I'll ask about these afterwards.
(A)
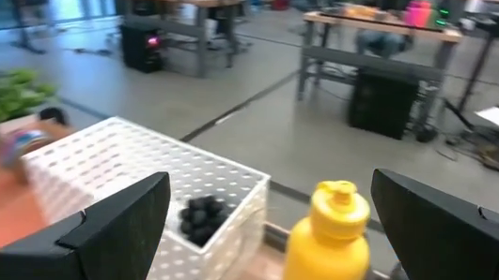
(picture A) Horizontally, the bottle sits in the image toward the right.
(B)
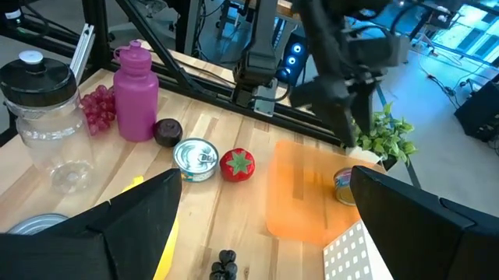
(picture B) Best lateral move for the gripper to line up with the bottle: left.
